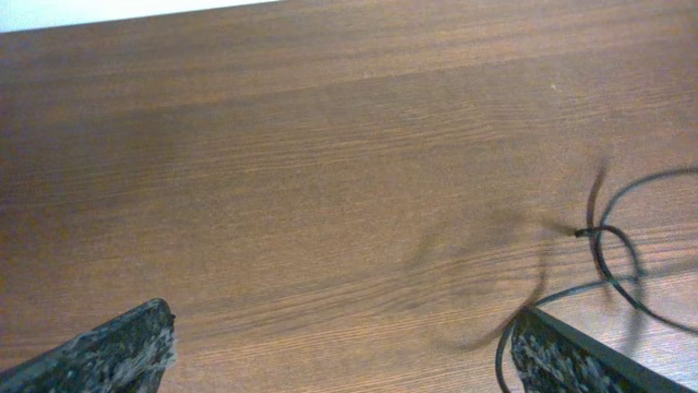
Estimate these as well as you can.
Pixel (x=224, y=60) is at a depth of 45 centimeters.
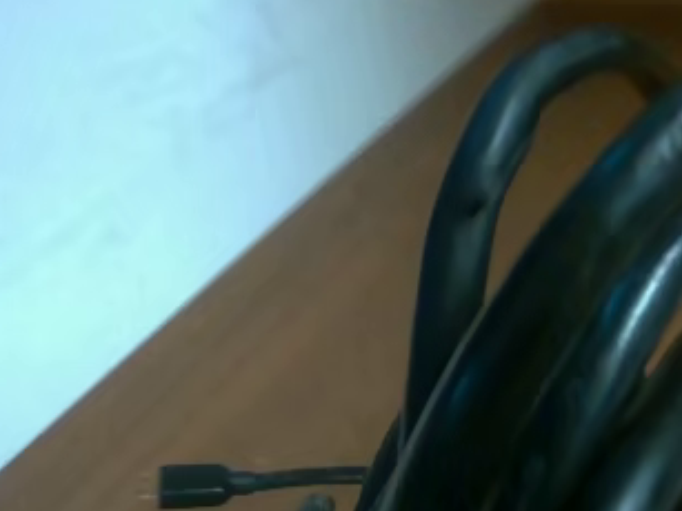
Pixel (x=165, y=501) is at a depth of 51 centimeters.
